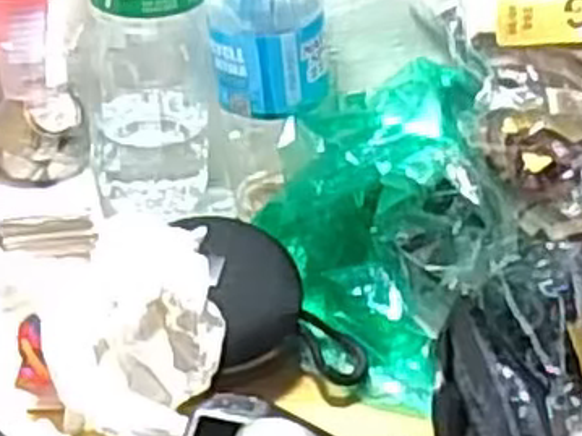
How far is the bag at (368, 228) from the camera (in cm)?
54.4
